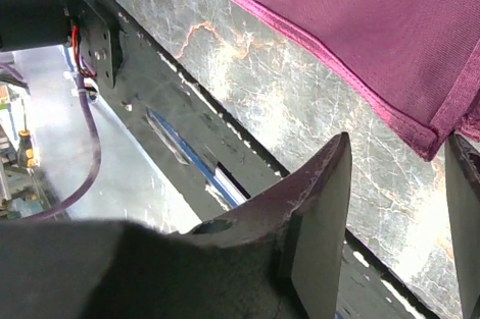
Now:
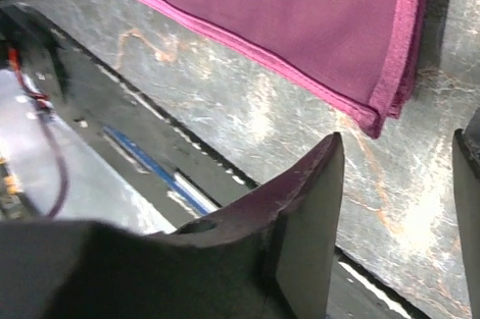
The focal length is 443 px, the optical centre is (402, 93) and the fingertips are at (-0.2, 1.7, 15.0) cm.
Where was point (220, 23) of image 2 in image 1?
[303, 26]
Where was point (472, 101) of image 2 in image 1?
out of view
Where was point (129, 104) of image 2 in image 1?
[182, 94]
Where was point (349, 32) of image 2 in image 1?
[428, 52]
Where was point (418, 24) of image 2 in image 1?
out of view
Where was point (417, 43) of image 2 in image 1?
out of view
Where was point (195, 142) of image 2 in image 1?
[246, 139]
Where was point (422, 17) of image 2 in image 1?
out of view
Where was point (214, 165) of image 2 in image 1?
[263, 165]
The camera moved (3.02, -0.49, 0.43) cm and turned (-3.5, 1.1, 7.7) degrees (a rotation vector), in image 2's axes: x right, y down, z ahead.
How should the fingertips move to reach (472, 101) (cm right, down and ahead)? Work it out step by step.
Same point in image 1: out of view, so can't triangulate
Depth by eye ~ 14.6 cm
Right of the camera = (x - centre x) * depth / focal length = (472 - 402) * 14.6 / 443 = 2.3 cm
Down from the camera = (y - centre y) * depth / focal length = (101 - 93) * 14.6 / 443 = 0.3 cm
Offset = (right, down, depth) - fingertips = (2.3, 0.3, 14.6) - (-0.2, 1.7, 15.0) = (2.5, -1.4, -0.4) cm
Would closing now pinch that exact spot? maybe
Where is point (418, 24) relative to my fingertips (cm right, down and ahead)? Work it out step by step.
Same point in image 1: out of view, so can't triangulate
Depth by eye ~ 13.5 cm
Right of the camera = (x - centre x) * depth / focal length = (418 - 402) * 13.5 / 443 = 0.5 cm
Down from the camera = (y - centre y) * depth / focal length = (24 - 93) * 13.5 / 443 = -2.1 cm
Offset = (right, down, depth) - fingertips = (0.5, -2.1, 13.5) - (-0.2, 1.7, 15.0) = (0.7, -3.8, -1.5) cm
Would closing now pinch that exact spot? no
